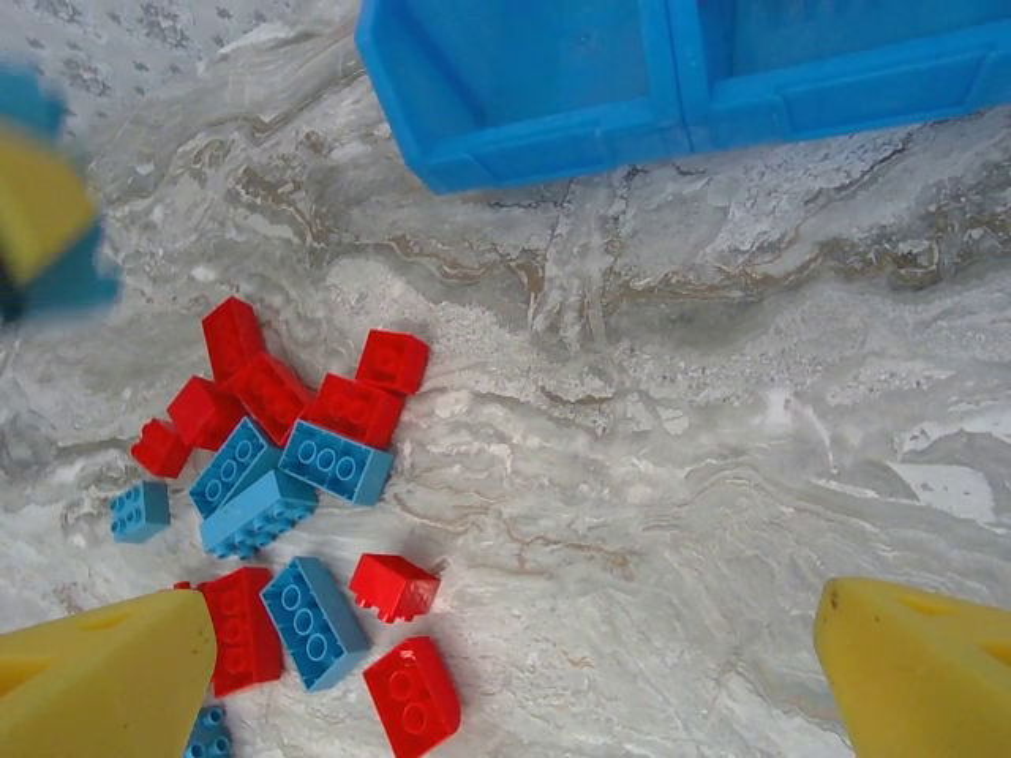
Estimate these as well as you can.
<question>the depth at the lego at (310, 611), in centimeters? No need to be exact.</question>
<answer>33</answer>
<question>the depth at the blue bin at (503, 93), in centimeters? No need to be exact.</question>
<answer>40</answer>
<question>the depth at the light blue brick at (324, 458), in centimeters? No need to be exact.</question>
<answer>36</answer>
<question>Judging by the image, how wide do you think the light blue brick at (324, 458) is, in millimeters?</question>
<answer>30</answer>
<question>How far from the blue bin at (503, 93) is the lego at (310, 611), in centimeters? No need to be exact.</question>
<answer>33</answer>
